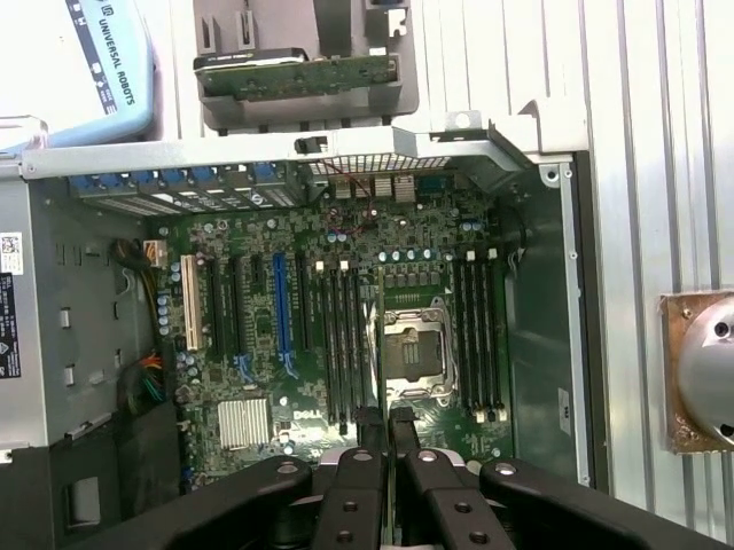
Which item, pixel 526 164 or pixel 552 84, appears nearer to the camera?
pixel 526 164

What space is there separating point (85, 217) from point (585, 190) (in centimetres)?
34.3

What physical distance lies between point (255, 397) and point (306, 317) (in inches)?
3.48

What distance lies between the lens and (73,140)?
0.409 metres

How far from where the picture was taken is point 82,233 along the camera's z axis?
323mm

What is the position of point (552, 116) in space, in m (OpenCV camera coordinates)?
(0.114, -0.100, 0.274)

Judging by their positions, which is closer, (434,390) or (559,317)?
(559,317)

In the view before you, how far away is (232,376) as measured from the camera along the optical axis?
421 millimetres

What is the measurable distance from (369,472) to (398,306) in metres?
0.327

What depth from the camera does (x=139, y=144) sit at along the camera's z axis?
0.268 metres

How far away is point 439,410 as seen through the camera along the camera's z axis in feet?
1.397

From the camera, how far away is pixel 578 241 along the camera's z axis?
27.5 cm

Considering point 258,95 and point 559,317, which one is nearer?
point 559,317

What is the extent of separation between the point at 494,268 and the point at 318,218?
0.565 ft

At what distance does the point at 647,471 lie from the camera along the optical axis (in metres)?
0.454

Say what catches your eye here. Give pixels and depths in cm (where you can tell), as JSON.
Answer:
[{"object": "ram", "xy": [384, 423]}, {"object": "motherboard", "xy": [345, 298], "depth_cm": 42.0}, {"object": "processor socket", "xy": [412, 350], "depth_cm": 42.3}]

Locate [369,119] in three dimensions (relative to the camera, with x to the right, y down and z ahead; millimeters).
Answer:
(4, -158, 444)

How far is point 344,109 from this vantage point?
0.437 m
